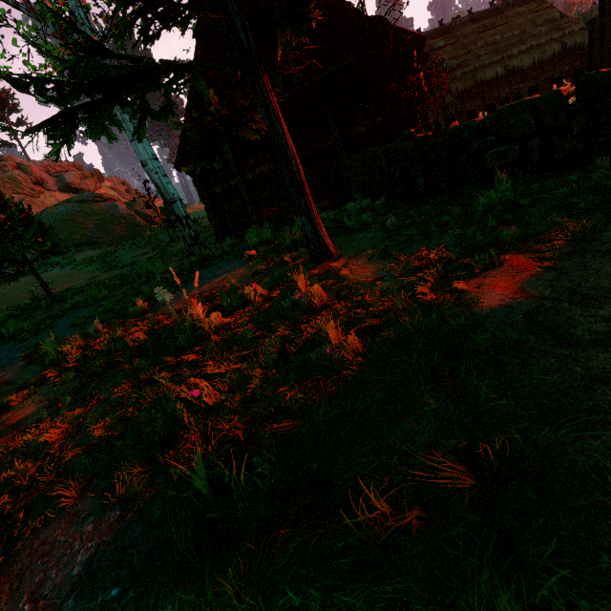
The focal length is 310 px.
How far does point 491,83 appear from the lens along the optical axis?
2072 centimetres

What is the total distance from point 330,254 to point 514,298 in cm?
297

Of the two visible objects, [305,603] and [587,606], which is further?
[305,603]

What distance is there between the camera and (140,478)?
6.84 feet

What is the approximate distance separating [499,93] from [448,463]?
27932mm

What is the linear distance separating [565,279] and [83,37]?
4.74 metres

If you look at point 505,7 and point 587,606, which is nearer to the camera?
point 587,606

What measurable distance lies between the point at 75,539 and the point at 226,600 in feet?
4.03

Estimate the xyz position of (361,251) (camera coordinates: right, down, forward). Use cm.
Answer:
(86, -83, 471)

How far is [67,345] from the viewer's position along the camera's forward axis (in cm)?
497

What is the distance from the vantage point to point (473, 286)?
2703 millimetres

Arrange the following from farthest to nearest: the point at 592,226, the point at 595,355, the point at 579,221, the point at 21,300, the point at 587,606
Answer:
the point at 21,300, the point at 579,221, the point at 592,226, the point at 595,355, the point at 587,606

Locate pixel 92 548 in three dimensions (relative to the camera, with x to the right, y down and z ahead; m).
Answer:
(-1.21, 1.38, 1.73)

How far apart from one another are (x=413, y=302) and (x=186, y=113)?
462 inches

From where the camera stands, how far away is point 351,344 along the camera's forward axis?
232cm

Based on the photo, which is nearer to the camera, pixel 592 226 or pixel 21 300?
pixel 592 226

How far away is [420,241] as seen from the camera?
4.17 metres

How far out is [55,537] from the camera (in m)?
1.91

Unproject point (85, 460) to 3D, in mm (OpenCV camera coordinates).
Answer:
(-1729, 1219, 2400)

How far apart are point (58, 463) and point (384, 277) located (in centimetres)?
352

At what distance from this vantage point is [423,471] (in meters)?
1.41

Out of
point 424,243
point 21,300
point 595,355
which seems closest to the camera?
point 595,355

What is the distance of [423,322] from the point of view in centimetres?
225
